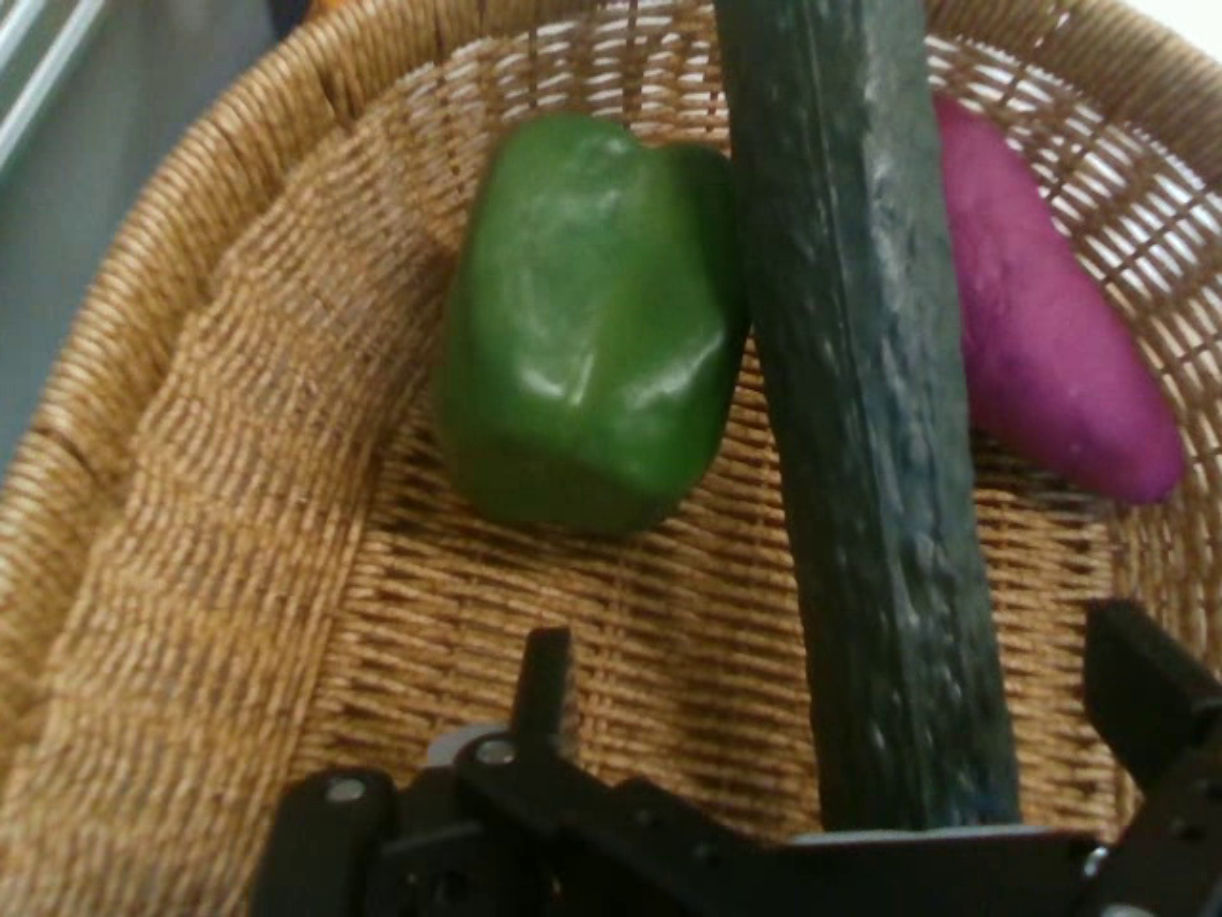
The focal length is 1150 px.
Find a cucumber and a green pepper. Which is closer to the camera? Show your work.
Cucumber: pixel (833, 132), depth ~ 19.9 cm
Green pepper: pixel (596, 329), depth ~ 22.7 cm
Depths: 19.9 < 22.7
Closer: cucumber
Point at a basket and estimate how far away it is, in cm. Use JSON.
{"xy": [256, 597], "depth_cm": 24.7}
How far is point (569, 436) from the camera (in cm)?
22.5
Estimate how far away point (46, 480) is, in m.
0.202
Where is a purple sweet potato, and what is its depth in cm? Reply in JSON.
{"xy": [1062, 390], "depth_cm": 25.9}
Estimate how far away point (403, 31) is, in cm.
25.9
